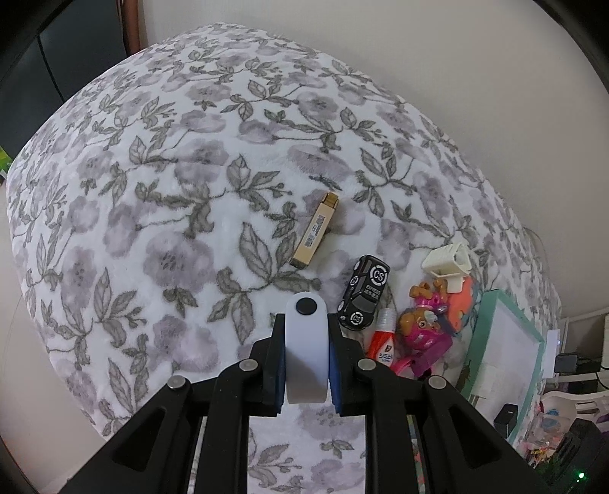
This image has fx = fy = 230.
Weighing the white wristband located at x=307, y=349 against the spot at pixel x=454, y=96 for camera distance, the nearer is the white wristband located at x=307, y=349.
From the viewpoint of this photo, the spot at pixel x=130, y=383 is 156 millimeters away.
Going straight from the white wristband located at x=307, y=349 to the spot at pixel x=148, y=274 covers 180 millimeters.
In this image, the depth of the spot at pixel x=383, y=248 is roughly 245 millimeters.
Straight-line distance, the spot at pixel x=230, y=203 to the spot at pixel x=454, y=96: 450 millimeters.
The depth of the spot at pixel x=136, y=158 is 216 millimeters.
